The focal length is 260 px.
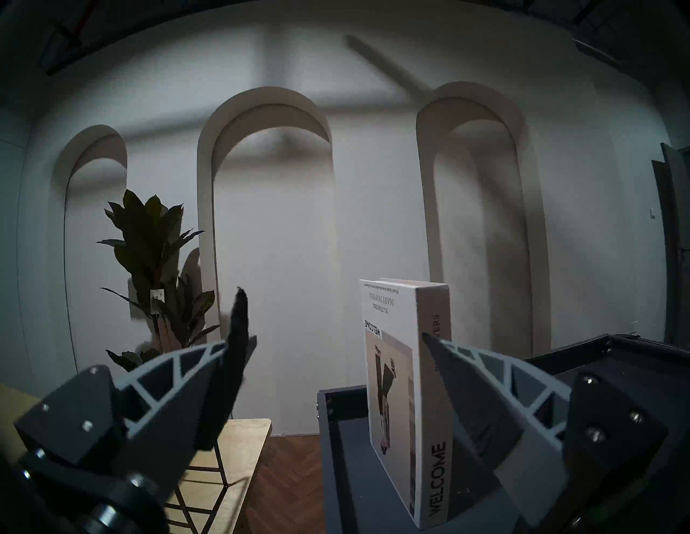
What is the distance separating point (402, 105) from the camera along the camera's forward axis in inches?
58.76

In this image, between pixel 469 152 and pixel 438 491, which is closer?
pixel 438 491

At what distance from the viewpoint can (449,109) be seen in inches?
66.70

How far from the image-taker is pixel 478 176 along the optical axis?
168.7cm

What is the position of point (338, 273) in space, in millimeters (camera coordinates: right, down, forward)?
(-17, 52, 1644)

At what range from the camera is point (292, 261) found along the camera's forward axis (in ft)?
5.399

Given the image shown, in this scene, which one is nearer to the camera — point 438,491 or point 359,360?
point 438,491

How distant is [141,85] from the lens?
1.450m

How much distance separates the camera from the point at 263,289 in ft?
5.391

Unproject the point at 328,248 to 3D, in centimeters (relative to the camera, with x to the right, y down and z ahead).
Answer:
(-7.8, -11.1, 164.7)

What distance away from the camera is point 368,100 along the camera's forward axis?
148.8cm

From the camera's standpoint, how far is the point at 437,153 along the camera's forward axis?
1686 millimetres

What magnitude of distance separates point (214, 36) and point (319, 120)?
966mm

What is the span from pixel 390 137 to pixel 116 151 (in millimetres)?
1932

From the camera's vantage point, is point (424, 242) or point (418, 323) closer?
point (418, 323)

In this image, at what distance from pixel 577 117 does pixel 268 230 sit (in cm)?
235.6

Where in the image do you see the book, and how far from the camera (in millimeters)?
(396,373), 245 millimeters

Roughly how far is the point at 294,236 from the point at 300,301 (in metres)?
0.417
